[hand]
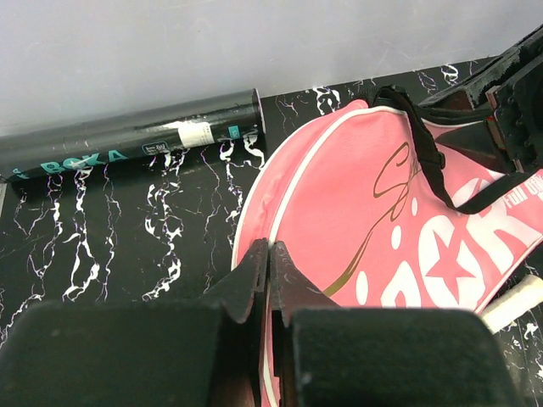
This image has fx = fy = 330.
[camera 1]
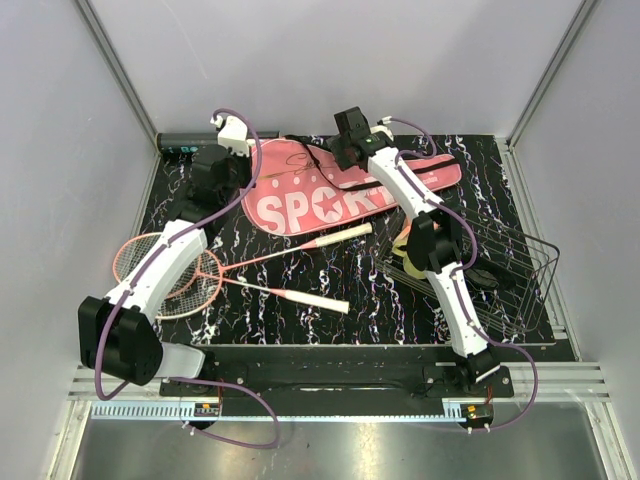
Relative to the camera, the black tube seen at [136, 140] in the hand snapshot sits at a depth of 45.6 centimeters.
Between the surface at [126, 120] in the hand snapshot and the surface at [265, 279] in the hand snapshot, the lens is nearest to the surface at [265, 279] in the hand snapshot.
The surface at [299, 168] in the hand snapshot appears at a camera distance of 15.8 centimeters.
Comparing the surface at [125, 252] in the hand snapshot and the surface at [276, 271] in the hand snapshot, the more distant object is the surface at [125, 252] in the hand snapshot.
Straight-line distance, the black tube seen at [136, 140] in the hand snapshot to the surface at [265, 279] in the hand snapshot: 41.4 centimeters.
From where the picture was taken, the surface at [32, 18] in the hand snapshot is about 36.3 centimeters away.
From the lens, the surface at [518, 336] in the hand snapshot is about 36.7 centimeters away.
